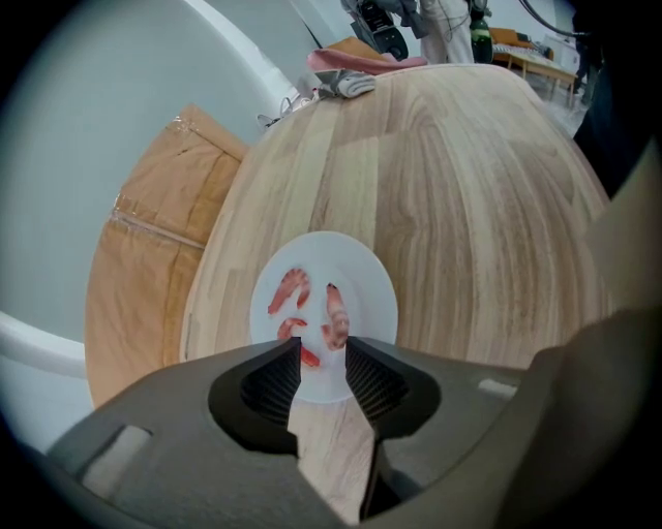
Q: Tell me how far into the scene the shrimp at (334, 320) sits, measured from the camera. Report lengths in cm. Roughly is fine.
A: Somewhere near 13 cm.
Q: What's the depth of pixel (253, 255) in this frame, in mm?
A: 219 mm or so.
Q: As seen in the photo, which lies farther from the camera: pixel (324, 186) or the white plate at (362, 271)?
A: It's pixel (324, 186).
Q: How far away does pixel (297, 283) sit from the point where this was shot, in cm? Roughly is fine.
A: The depth is 16 cm.
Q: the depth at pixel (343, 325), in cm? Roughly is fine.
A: I'd say 12 cm.
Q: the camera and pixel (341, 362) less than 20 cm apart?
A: Yes
